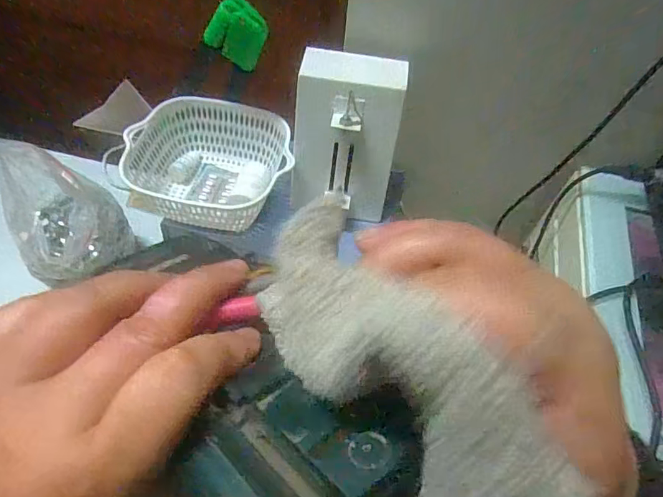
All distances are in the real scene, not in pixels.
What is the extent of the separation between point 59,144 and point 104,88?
4.52 inches

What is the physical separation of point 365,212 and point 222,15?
10.13 inches

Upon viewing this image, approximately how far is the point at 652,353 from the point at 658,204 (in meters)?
0.248

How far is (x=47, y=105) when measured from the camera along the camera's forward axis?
2.418 feet

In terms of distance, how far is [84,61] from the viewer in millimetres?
753

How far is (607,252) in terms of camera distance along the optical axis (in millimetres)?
502

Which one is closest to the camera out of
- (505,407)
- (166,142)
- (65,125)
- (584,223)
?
(505,407)

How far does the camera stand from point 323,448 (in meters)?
0.145

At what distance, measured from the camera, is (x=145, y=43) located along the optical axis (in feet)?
2.614

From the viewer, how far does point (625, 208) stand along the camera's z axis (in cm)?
53.8

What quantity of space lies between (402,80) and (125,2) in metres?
0.515

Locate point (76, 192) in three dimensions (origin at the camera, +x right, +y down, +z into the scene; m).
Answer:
(-0.263, -0.058, 0.500)

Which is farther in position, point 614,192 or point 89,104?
point 89,104

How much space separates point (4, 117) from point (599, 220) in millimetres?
803

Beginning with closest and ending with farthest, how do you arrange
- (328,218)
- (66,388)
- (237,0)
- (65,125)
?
(66,388) → (328,218) → (237,0) → (65,125)

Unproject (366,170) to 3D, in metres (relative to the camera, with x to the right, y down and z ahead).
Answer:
(0.039, -0.088, 0.541)

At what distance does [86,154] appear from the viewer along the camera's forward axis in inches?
31.38

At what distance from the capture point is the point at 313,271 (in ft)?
0.476

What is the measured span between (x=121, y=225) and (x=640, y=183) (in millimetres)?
595

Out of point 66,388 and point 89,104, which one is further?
point 89,104

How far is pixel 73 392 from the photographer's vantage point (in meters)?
0.145

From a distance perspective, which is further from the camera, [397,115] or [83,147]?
[83,147]

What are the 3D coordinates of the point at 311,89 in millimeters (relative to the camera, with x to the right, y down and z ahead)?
(-20, -164, 502)
